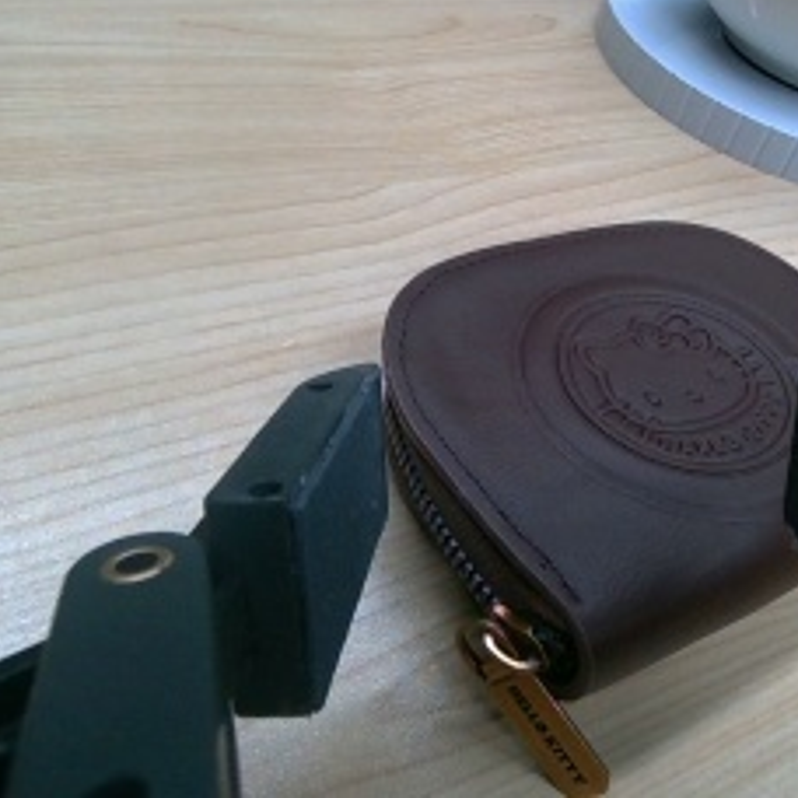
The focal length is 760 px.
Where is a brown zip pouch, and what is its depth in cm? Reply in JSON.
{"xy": [600, 351], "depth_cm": 14.7}
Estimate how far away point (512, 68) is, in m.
0.273
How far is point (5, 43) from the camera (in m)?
0.218
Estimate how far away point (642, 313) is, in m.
0.157
